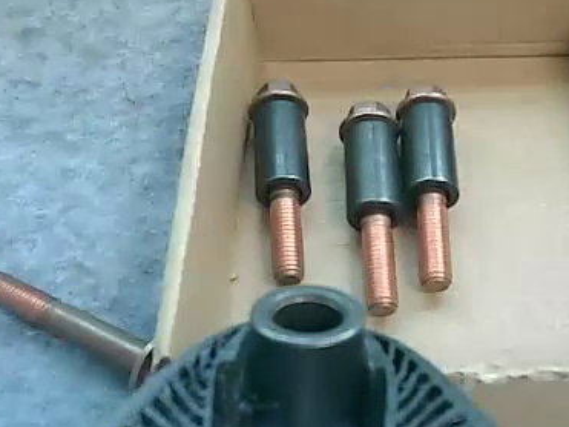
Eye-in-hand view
Prompt: Checking: how far is pixel (385, 112) from my camera right now?
a. 146 mm b. 229 mm
Response: b

Prompt: Tell me the distance from the viewpoint to pixel (37, 192).
a. 113 mm b. 246 mm c. 52 mm
Response: b

Prompt: Which is farther from the spot the photo was taken from, pixel (405, 397) or pixel (559, 66)?
a. pixel (405, 397) b. pixel (559, 66)
Response: b

Prompt: Let me know whether pixel (267, 252) is farther from the camera than 390 mm.
a. Yes b. No
Response: b

